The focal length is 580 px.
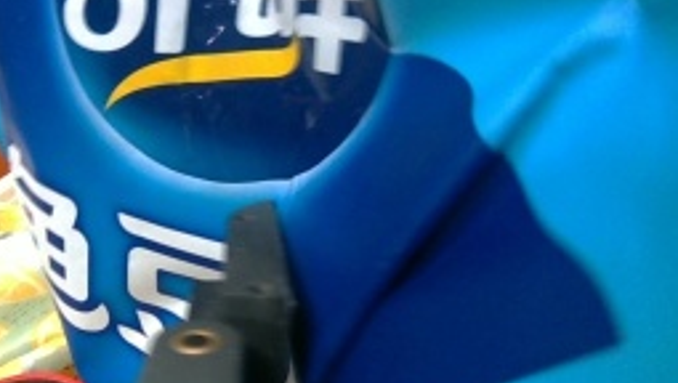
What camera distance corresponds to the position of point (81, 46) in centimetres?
9.7

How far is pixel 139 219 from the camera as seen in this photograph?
0.347 feet

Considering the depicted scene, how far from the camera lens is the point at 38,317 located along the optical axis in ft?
0.649

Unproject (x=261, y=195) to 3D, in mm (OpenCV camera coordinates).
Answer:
(-13, 1, 97)

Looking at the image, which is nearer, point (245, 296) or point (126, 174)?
point (245, 296)

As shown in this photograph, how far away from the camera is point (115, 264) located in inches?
4.43

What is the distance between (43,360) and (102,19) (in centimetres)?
14.2

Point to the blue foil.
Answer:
(224, 97)

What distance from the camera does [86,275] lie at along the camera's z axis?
117 millimetres

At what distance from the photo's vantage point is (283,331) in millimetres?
75

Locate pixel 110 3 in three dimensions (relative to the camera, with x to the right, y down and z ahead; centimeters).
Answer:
(-3.8, -3.2, 9.4)

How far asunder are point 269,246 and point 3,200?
0.596ft

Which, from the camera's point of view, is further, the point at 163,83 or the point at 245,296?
the point at 163,83

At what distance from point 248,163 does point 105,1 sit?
0.120ft

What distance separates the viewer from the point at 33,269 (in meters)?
0.193

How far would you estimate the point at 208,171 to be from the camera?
0.098m
